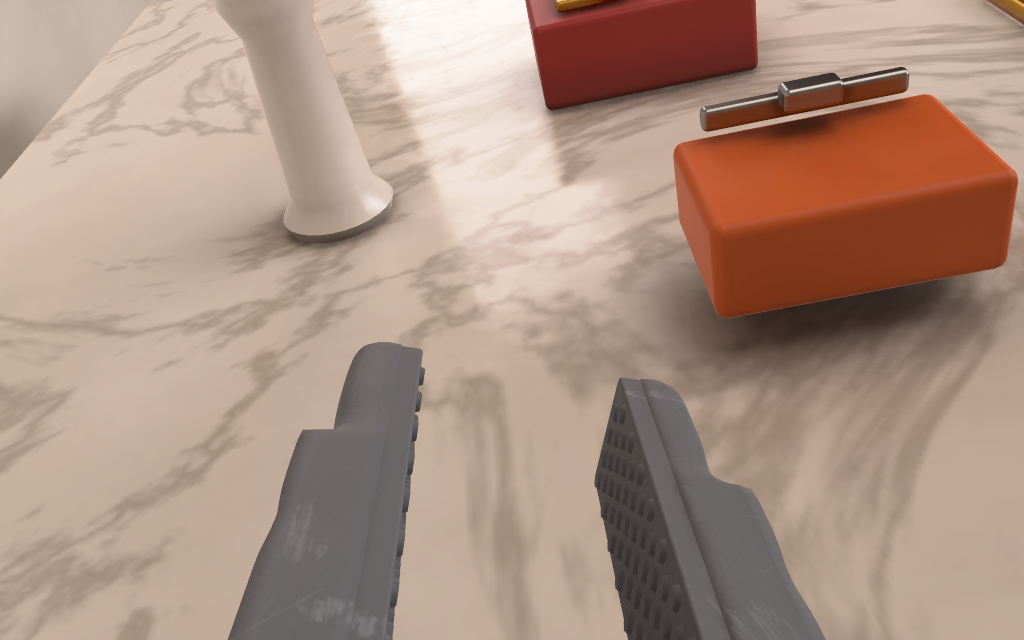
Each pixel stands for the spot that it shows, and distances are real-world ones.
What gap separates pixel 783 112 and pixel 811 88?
0.074ft

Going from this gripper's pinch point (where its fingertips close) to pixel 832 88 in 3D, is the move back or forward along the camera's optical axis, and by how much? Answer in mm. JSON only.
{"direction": "forward", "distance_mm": 275}

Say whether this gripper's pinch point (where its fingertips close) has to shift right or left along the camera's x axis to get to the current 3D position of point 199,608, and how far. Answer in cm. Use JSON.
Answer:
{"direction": "left", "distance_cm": 12.7}

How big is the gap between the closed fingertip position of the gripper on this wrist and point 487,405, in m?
0.293

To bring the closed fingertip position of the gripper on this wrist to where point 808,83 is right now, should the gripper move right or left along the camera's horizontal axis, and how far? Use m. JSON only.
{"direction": "right", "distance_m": 0.137}

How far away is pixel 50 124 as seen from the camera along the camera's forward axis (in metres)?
0.895

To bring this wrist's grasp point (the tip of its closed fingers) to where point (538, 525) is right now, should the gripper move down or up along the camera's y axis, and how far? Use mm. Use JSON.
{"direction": "down", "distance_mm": 68}

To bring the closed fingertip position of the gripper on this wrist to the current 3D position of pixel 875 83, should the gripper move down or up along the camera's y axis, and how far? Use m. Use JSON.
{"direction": "up", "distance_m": 0.128}

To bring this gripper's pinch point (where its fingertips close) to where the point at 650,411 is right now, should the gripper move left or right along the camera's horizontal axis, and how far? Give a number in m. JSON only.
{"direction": "right", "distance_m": 0.021}

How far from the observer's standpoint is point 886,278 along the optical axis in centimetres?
40.9

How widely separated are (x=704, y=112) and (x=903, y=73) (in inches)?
3.73

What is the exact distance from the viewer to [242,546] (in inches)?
15.79

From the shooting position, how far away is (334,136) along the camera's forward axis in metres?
0.575

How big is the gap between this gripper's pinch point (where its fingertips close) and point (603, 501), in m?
0.021

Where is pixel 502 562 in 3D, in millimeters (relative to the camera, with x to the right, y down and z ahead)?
(-4, 96, 367)

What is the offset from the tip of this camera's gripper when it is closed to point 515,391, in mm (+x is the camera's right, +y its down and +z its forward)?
(2, 19, 296)

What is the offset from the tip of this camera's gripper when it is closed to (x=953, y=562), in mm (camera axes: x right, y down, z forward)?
(156, 70, 177)

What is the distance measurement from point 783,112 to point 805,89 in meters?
0.021

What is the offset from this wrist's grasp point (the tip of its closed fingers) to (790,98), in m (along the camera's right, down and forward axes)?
(0.129, -0.118, 0.276)

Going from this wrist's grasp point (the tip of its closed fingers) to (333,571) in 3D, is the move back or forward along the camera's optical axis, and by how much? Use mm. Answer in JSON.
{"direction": "back", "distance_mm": 59}
